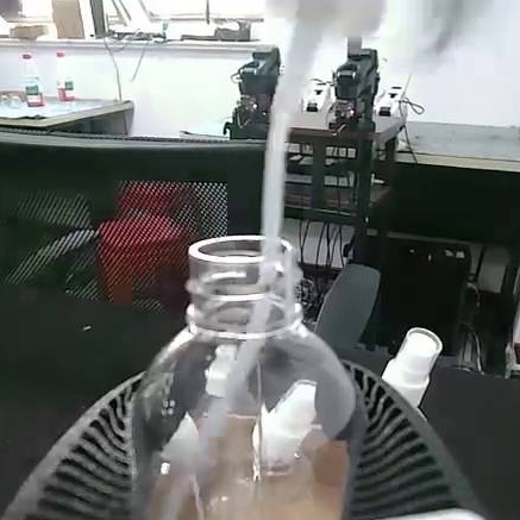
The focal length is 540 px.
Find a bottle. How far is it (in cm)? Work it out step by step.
Location: (256, 503)
Edge pixels: (133, 403), (362, 403)
Size in pixels = 362 - 133 = 229 px
Physical size ≈ 4.6 cm
Distance from the camera = focal length × physical size / size in pixels = 540 × 4.6 / 229 = 10.8 cm
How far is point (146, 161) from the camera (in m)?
0.51
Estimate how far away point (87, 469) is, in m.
0.09
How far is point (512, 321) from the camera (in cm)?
194.6
